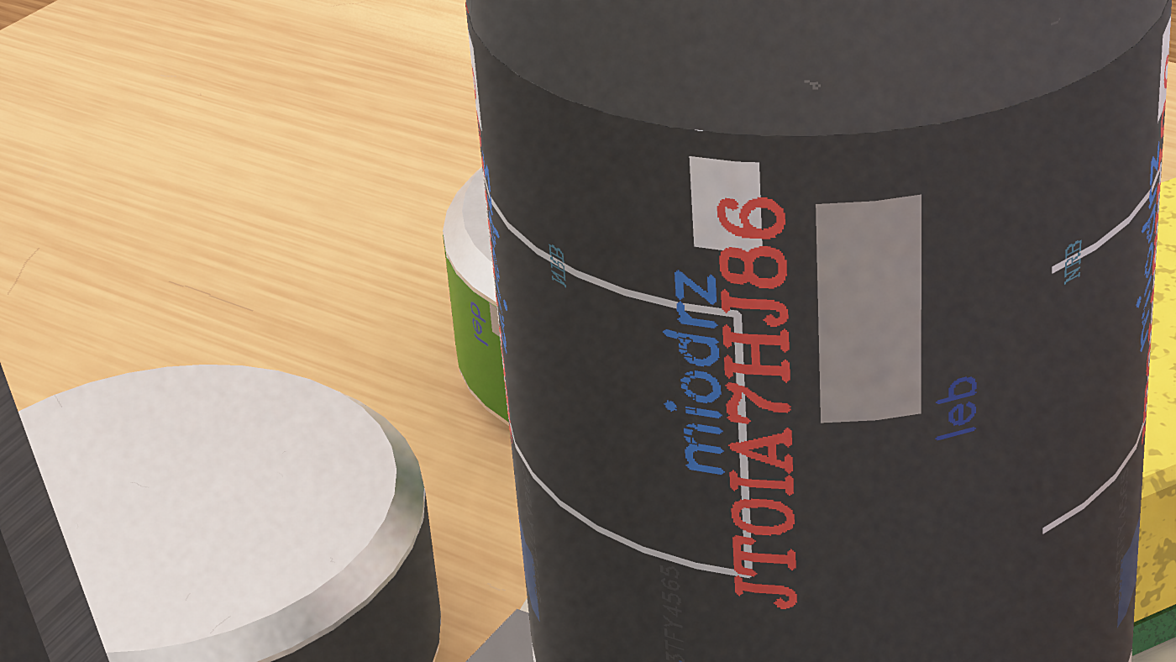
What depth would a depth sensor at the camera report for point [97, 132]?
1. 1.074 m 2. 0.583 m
2
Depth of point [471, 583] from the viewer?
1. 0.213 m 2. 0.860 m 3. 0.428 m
3
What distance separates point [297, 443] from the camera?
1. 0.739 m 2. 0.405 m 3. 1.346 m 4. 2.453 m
2
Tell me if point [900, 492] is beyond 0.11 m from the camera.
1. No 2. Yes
2
